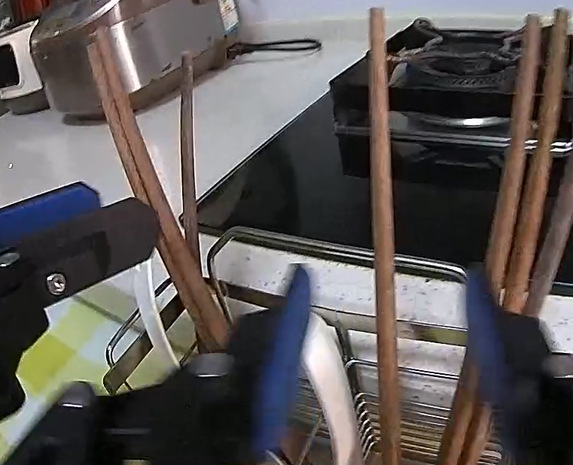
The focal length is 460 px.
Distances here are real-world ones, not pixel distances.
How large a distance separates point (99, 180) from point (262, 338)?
1.345 ft

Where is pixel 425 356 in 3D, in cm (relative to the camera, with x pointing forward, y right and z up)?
(19.8, 6.0, -5.7)

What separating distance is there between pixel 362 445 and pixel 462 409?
5.7 cm

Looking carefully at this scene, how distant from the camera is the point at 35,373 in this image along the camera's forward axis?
38.1 cm

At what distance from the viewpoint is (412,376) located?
0.649 ft

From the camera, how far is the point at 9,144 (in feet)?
2.18

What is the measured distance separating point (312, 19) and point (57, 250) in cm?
74.2

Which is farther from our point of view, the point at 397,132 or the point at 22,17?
the point at 22,17

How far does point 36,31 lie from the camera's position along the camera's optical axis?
0.57 metres

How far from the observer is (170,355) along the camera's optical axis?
0.19m

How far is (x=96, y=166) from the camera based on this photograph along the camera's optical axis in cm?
49.0

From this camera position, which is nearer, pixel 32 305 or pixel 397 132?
pixel 32 305

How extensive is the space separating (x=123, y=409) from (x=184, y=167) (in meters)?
0.13

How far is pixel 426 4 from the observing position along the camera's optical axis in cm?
63.6

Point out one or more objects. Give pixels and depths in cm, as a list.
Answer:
- brown chopstick [382,240]: 14.9 cm
- white spoon [342,436]: 17.5 cm

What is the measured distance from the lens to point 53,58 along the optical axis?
559 millimetres

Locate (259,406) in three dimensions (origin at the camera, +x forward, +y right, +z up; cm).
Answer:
(8.6, -0.6, -3.4)

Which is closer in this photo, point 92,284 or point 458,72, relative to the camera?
point 92,284
